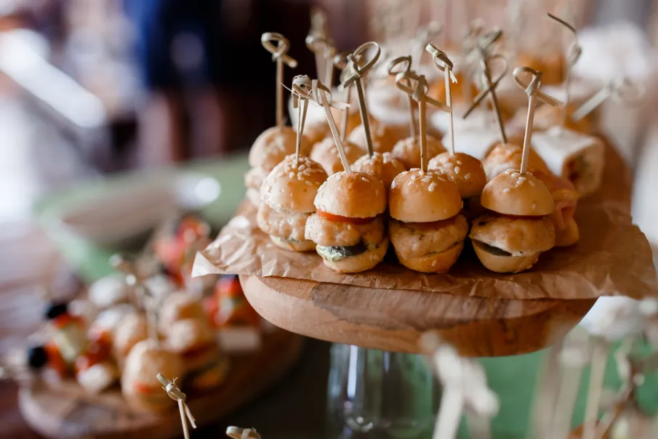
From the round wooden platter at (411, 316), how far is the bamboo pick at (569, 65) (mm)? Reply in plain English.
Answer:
Just about 251 millimetres.
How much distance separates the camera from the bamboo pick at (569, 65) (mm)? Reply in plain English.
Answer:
Looks like 627 millimetres.
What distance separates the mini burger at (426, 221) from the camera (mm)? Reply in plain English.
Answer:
The depth is 504 millimetres.
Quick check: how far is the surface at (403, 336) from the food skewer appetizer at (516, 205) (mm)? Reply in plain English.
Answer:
approx 99 millimetres
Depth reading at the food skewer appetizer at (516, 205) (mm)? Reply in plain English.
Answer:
Depth: 505 millimetres.
